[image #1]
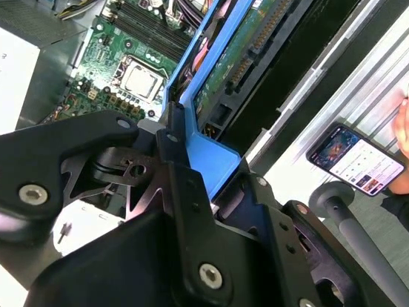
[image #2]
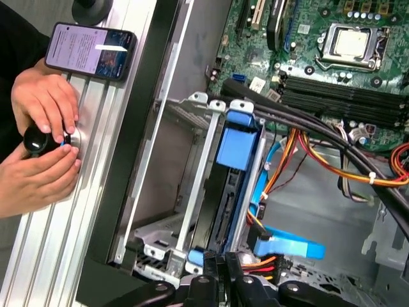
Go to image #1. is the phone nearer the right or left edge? right
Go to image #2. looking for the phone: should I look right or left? left
